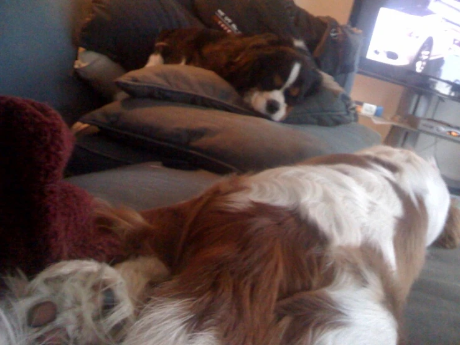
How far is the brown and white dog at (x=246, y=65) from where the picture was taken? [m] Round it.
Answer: ~1.4 metres.
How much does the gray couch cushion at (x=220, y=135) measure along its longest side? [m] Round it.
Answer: ~0.5 metres.
